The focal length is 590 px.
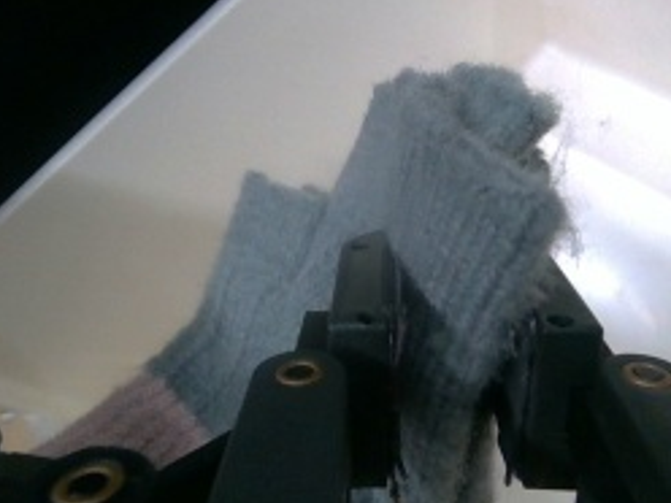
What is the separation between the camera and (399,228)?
108mm

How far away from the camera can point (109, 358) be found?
9.01 inches

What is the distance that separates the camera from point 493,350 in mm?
84

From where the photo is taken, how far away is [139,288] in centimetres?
22.0

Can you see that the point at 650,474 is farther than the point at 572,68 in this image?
No

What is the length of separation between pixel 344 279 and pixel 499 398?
2.9 cm

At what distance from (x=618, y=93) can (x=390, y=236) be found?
0.695 ft

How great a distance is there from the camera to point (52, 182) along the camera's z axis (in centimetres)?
18.1

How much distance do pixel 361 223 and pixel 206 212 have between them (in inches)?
4.14

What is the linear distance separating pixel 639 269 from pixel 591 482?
7.40 inches

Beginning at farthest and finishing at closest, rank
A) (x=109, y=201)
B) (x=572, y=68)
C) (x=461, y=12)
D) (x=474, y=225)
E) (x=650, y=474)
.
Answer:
(x=572, y=68), (x=461, y=12), (x=109, y=201), (x=474, y=225), (x=650, y=474)

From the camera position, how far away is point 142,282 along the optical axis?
0.719 ft

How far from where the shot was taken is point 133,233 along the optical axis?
0.206 meters

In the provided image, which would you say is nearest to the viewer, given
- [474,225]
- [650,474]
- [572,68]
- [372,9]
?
[650,474]

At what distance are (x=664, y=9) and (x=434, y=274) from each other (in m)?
0.199

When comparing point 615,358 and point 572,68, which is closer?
point 615,358

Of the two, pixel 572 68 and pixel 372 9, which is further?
pixel 572 68

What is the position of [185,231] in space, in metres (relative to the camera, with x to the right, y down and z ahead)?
(-0.054, -0.007, 0.218)

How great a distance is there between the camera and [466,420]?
8.7cm

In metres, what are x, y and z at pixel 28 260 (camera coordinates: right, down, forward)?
(-0.095, 0.003, 0.189)

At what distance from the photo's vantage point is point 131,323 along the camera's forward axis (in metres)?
0.226

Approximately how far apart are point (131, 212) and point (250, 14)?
75 millimetres

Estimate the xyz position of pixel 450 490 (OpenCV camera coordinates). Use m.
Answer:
(0.018, 0.037, 0.090)
